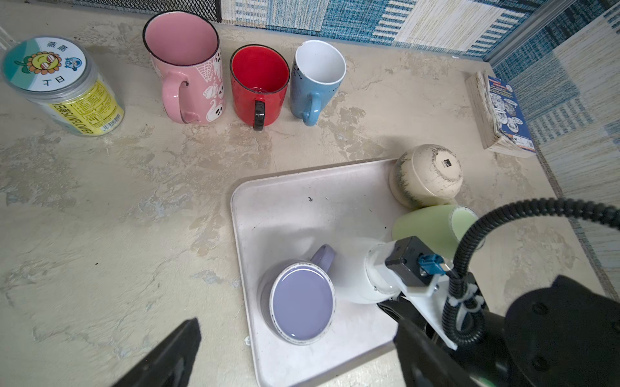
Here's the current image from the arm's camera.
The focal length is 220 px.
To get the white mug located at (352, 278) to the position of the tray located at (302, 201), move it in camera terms 2.2 inches to the left, 3.0 inches up and 4.4 inches forward.
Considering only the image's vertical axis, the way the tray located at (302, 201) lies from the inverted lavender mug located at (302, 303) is up.
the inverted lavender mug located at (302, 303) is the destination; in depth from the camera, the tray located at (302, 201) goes closer
